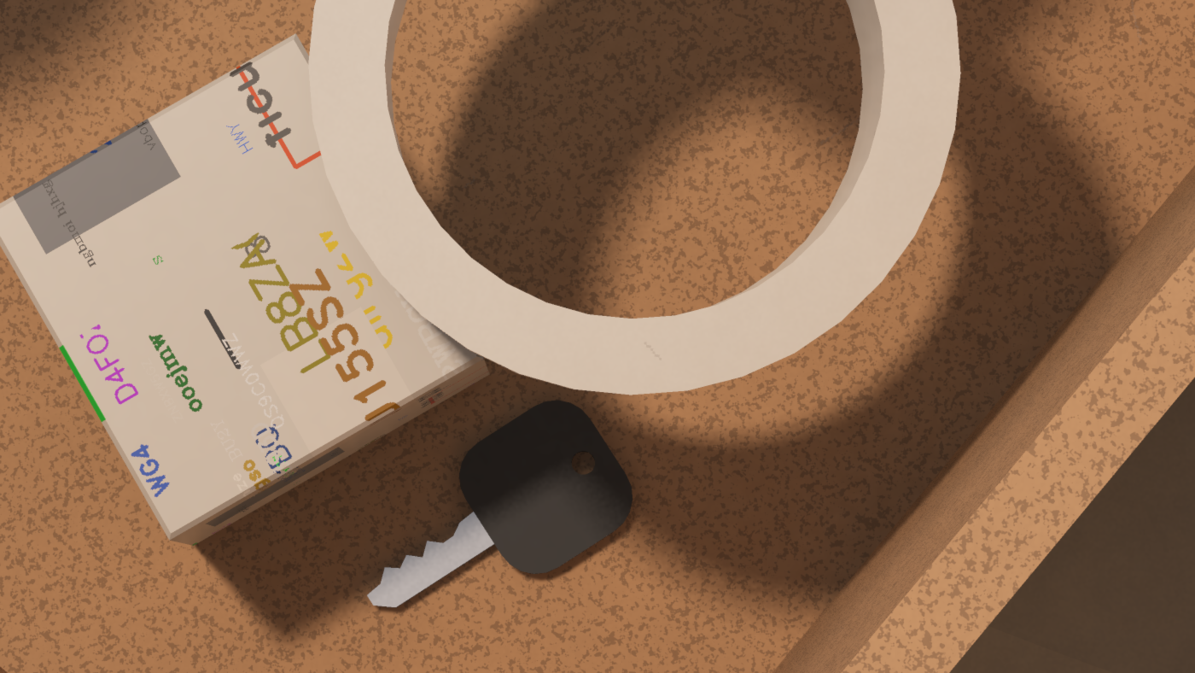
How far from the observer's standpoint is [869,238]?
801 millimetres

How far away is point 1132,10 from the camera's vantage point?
0.905 metres

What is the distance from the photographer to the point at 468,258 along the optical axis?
31.48 inches

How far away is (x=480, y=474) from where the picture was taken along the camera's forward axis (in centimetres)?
89.6

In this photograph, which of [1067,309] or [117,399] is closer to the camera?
[117,399]

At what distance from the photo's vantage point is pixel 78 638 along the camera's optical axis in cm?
89.8

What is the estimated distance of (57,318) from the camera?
848 millimetres

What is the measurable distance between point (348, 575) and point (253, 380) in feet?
0.207

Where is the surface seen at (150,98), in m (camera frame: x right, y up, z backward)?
(-0.077, 0.041, -0.903)

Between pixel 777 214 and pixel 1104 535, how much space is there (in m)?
0.078

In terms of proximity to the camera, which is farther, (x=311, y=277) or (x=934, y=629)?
(x=311, y=277)

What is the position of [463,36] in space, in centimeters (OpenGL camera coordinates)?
(-2.3, 5.1, -90.4)

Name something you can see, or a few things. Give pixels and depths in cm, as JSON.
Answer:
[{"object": "key", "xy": [525, 500], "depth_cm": 89.6}]

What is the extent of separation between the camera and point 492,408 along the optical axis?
900mm

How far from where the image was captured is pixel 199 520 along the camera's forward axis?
846 mm

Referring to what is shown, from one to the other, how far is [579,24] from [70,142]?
0.090 m

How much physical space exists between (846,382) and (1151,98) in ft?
0.235
